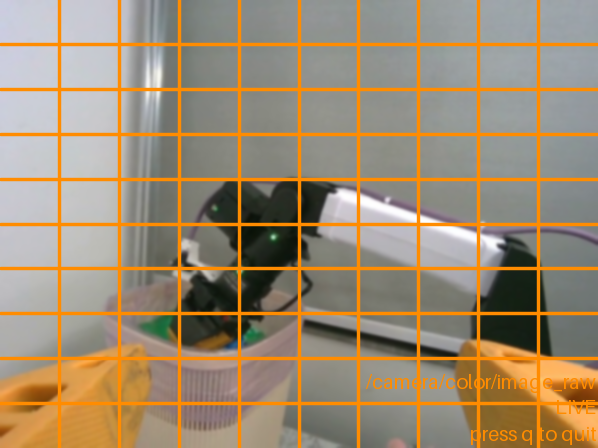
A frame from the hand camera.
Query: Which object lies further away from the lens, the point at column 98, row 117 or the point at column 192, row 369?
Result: the point at column 98, row 117
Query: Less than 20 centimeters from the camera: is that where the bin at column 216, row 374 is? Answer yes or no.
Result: no
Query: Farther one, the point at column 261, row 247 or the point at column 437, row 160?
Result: the point at column 437, row 160
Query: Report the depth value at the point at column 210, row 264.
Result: 87.8 centimeters
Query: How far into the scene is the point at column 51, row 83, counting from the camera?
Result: 64.6 centimeters
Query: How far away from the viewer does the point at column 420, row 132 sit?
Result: 68.9 centimeters
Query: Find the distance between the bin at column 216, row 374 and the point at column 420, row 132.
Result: 54.8 centimeters
